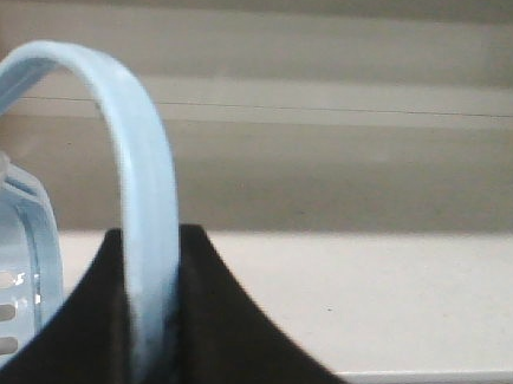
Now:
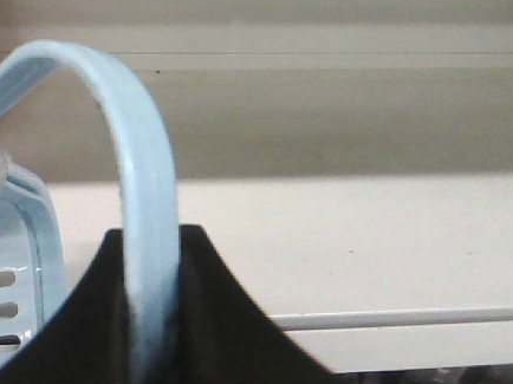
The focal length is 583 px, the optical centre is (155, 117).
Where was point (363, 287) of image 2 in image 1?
[340, 347]
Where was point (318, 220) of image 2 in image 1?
[297, 276]
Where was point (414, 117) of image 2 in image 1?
[394, 175]
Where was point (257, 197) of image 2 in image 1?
[237, 251]
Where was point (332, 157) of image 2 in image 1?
[313, 213]
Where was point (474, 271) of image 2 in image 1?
[450, 333]
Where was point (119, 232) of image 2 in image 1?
on the gripper
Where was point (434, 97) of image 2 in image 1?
[414, 156]
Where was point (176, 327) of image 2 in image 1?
on the gripper
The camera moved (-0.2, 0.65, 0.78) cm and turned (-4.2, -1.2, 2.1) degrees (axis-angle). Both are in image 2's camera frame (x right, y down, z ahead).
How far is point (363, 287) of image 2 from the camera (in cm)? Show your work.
In image 1: (340, 347)
Lens distortion: small
With the camera's turn undone = (340, 347) rotated by (4.2, 1.2, -2.1) degrees = (356, 293)
Shift in x = 356 - 363 = -7 px, too small to triangulate
Depth by eye ~ 38.4 cm
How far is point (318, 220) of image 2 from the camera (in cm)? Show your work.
In image 1: (297, 276)
Lens distortion: small
With the camera's turn undone = (297, 276) rotated by (4.2, 1.2, -2.1) degrees = (312, 226)
Shift in x = 312 - 318 = -6 px, too small to triangulate
Depth by eye ~ 43.7 cm
